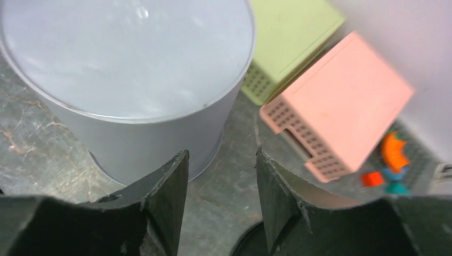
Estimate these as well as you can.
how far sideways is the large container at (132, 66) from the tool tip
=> 6.5 centimetres to the left
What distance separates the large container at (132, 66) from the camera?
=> 16.6 centimetres
